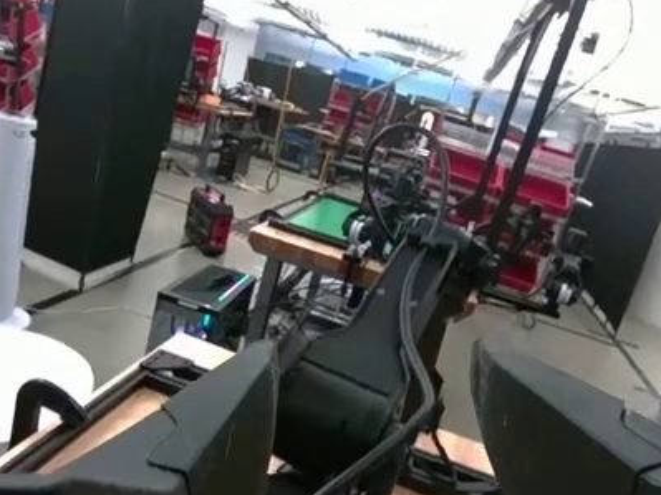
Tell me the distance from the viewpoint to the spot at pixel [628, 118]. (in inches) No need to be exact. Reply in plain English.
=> Along the camera's viewing axis, the spot at pixel [628, 118] is 204 in out.
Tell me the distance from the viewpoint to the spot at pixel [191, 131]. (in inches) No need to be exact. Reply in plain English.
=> Along the camera's viewing axis, the spot at pixel [191, 131] is 228 in out.
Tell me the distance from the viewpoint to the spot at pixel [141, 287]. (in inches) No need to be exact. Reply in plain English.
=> Along the camera's viewing axis, the spot at pixel [141, 287] is 129 in out.
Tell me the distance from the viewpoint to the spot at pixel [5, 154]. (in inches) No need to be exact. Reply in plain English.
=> Along the camera's viewing axis, the spot at pixel [5, 154] is 85 in out.
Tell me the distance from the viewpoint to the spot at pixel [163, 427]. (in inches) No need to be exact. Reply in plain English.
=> Along the camera's viewing axis, the spot at pixel [163, 427] is 3 in out.
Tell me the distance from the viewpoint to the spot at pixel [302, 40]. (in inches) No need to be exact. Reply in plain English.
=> Along the camera's viewing axis, the spot at pixel [302, 40] is 227 in out.
